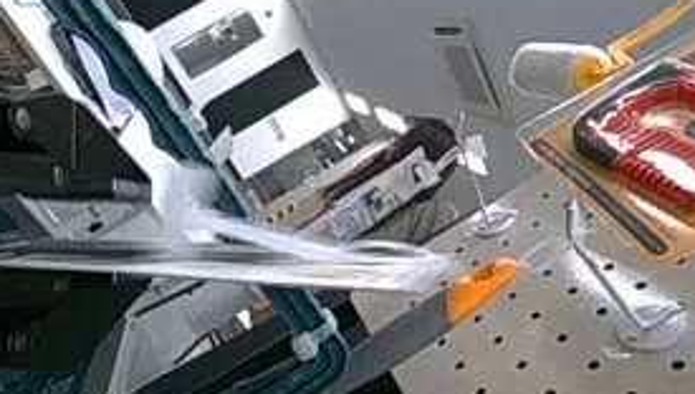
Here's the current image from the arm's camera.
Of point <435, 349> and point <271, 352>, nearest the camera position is point <435, 349>.
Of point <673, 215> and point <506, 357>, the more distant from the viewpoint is point <506, 357>.
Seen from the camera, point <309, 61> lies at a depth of 462 cm.
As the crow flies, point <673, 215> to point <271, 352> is 36 cm.
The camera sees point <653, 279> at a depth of 32 cm.
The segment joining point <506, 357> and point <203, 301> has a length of 22 cm.
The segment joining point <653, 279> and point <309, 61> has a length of 448 cm.
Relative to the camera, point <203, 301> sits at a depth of 41 cm.
